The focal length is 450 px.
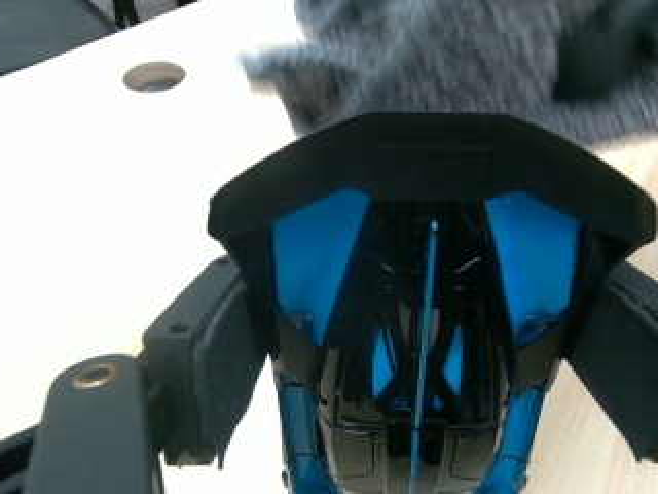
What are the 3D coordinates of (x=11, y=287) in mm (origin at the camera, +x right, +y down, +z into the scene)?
(-168, 21, 253)

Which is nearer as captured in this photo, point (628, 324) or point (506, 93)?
point (628, 324)

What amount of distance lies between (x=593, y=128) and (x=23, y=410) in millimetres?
249

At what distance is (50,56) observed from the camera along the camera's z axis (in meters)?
0.846

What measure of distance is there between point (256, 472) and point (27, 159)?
260 mm

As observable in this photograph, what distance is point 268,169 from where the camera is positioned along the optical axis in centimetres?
7.0

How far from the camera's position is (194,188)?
0.301 m

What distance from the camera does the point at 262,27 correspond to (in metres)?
0.443

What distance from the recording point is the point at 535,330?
0.072m

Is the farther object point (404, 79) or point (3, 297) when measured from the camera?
point (3, 297)

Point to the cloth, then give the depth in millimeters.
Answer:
[508,52], 89 millimeters

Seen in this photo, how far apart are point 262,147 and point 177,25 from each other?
0.201 meters

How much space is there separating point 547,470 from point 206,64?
388 mm

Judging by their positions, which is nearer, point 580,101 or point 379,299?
point 379,299

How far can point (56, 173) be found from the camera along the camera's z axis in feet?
1.011

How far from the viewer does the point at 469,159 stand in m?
0.061

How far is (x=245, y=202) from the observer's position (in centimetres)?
7.4

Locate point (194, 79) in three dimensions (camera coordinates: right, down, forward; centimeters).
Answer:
(-11.1, -13.9, 38.2)
